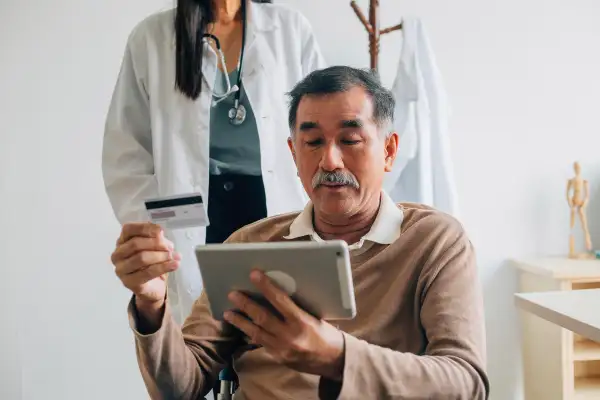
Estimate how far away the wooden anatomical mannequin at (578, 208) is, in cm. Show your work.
Opposite edges: (576, 161), (580, 257)
Actual size ≈ 36.3 cm
Apparent size = √((580 − 576)² + (257 − 161)²) = 96 px
Focal length ≈ 590 px
Depth = focal length × actual size / apparent size = 590 × 36.3 / 96 = 223.1 cm
